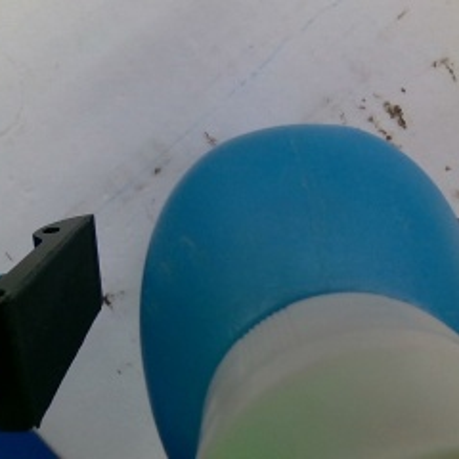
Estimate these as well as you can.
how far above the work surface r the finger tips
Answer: 4.2 inches.
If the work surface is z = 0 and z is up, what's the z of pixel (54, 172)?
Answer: 0.0 inches.
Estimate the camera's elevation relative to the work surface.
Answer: 8.5 inches.
